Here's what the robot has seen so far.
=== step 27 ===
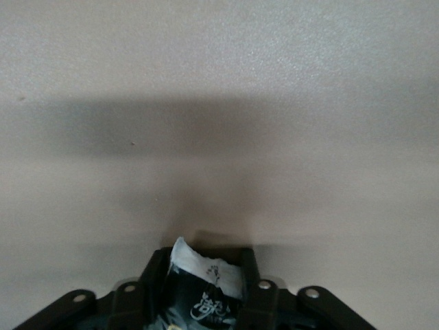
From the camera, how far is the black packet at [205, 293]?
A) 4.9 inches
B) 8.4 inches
A) 4.9 inches
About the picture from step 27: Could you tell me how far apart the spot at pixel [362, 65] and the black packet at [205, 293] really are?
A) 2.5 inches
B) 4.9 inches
B) 4.9 inches
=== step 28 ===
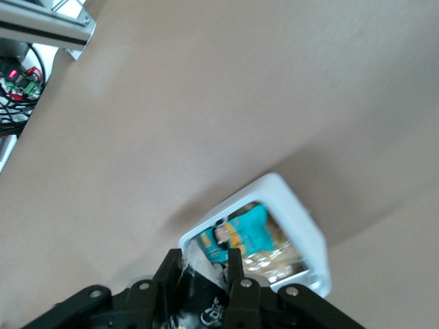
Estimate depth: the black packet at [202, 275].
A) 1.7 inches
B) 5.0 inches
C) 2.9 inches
B) 5.0 inches
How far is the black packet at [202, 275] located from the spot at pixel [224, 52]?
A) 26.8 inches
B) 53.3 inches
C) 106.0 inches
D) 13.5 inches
D) 13.5 inches
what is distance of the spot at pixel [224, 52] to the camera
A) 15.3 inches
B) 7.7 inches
A) 15.3 inches
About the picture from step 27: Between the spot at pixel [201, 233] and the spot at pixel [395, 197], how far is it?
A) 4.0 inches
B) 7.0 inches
A) 4.0 inches
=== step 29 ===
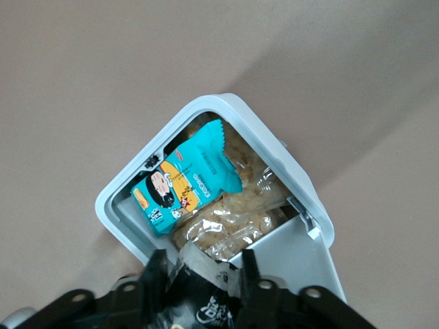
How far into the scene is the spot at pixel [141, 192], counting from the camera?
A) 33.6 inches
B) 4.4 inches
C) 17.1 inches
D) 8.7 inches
D) 8.7 inches
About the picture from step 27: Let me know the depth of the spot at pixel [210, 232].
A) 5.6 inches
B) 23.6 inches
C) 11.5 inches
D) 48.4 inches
A) 5.6 inches
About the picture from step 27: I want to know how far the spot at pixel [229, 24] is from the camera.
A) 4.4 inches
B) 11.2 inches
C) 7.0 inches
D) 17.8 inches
A) 4.4 inches
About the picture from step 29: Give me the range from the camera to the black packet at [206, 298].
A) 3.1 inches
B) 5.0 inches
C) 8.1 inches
B) 5.0 inches
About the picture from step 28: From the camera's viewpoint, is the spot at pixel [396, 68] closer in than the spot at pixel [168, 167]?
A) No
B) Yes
B) Yes
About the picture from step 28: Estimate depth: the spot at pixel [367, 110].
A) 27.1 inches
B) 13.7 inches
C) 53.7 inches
B) 13.7 inches
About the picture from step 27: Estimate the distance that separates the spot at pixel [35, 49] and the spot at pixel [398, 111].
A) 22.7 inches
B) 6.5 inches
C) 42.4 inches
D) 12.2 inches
B) 6.5 inches
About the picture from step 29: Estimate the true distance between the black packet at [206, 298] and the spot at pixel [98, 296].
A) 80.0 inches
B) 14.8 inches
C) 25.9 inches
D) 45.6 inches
B) 14.8 inches
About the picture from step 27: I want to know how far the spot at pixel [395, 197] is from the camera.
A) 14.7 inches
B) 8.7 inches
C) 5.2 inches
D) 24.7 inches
C) 5.2 inches
